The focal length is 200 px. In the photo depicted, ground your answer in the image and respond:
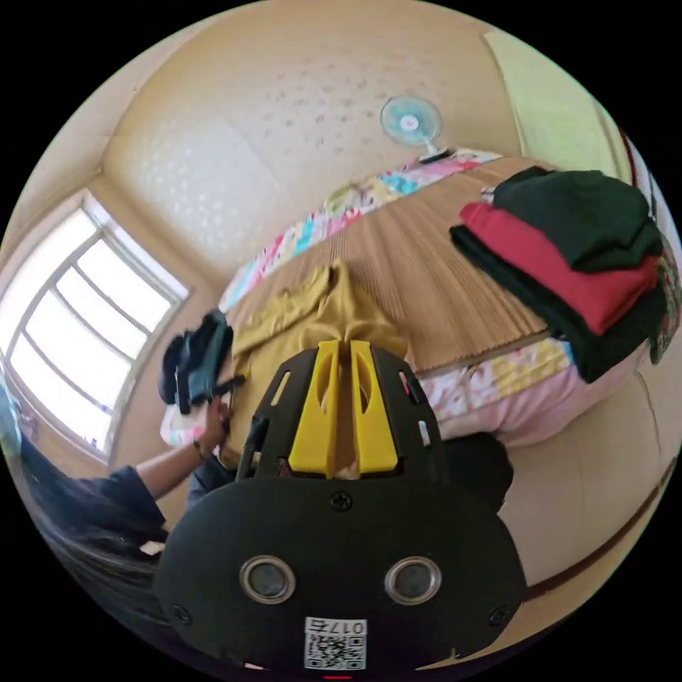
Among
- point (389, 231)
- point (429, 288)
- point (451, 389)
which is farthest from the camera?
point (389, 231)

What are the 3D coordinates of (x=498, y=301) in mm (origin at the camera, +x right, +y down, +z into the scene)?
(308, -89, 308)

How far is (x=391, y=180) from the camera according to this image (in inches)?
42.97

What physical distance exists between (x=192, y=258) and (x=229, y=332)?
5.925 feet

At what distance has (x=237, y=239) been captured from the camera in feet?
5.802

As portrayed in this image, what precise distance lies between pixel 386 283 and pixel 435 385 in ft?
1.025

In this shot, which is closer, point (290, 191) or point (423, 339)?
point (423, 339)

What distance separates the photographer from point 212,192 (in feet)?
4.333

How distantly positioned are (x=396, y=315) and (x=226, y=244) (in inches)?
85.93

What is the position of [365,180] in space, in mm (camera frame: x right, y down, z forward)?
(227, -1451, 1365)

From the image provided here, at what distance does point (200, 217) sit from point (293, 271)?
159.9 cm

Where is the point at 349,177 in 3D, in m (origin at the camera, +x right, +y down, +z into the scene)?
(0.090, -1.464, 1.350)

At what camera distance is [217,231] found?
5.462 feet

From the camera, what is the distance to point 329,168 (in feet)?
4.215

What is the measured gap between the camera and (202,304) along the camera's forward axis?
1983mm

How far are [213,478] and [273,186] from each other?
2091 mm

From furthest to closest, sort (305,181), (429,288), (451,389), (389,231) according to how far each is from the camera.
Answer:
(305,181) → (389,231) → (429,288) → (451,389)

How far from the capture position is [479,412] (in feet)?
0.831

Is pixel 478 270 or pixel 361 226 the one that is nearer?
pixel 478 270

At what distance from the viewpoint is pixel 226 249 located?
6.051 feet

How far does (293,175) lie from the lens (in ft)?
4.329

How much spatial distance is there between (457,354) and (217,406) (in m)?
0.624
